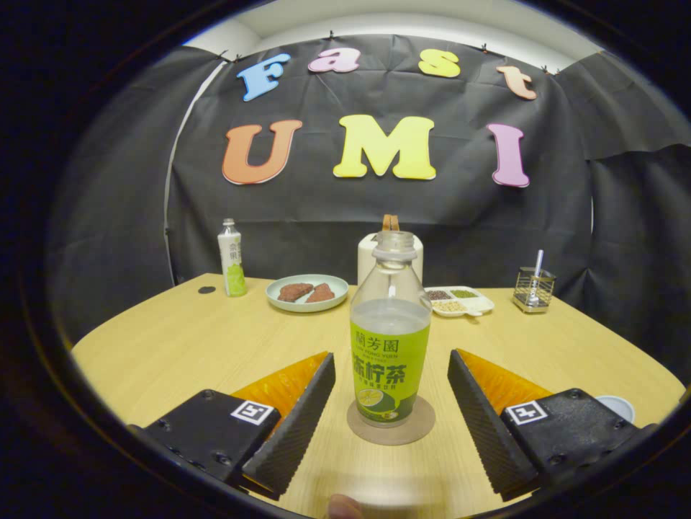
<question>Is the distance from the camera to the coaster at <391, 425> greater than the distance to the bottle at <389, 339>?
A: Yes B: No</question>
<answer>A</answer>
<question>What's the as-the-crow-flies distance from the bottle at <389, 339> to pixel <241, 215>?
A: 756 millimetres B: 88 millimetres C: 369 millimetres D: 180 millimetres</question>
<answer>A</answer>
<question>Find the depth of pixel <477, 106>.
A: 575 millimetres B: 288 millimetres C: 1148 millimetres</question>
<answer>A</answer>
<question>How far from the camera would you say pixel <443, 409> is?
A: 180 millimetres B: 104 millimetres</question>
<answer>A</answer>
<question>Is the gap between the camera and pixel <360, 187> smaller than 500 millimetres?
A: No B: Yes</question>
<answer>A</answer>
